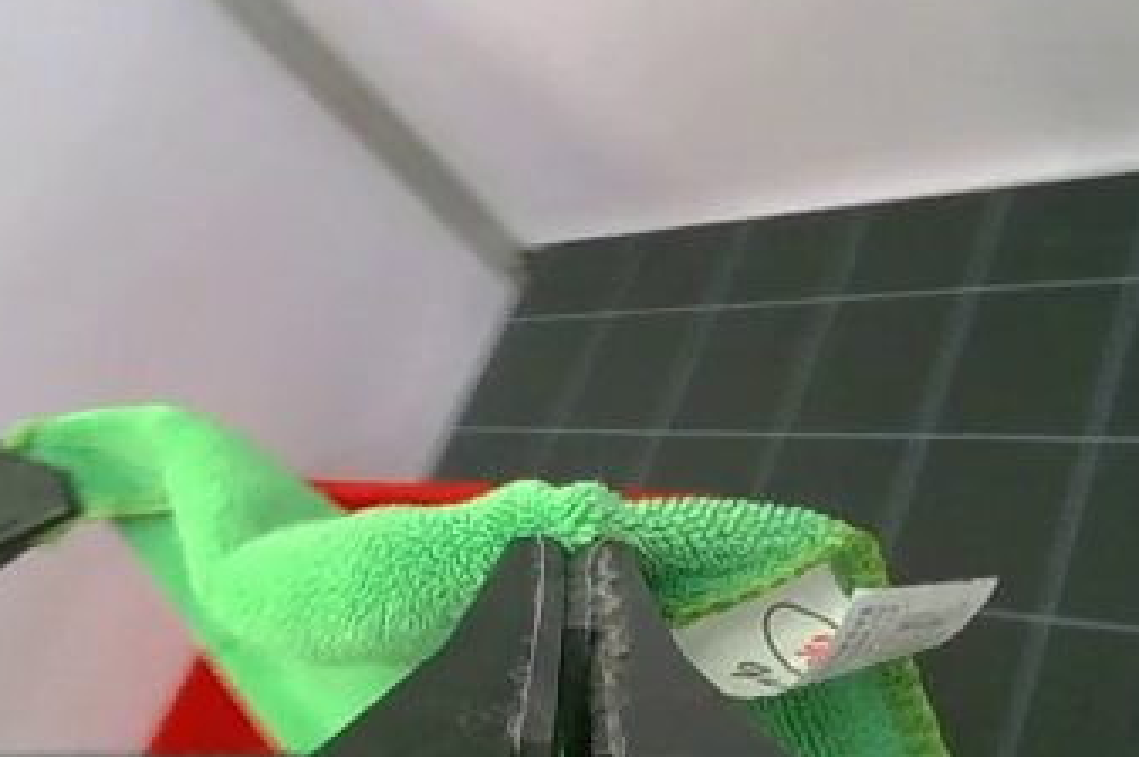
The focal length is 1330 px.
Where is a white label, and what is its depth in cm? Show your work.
Location: (799, 633)
Edge pixels: (822, 565), (854, 671)
Apparent size = √((854 - 822)² + (671 - 565)²) = 111 px
Physical size ≈ 1.3 cm
Distance = focal length · physical size / apparent size = 1330 · 1.3 / 111 = 15.6 cm
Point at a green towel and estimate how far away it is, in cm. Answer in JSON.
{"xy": [309, 599], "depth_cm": 18.1}
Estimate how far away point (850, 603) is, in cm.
15.0
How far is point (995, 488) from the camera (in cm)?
72.3
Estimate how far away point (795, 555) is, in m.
0.15
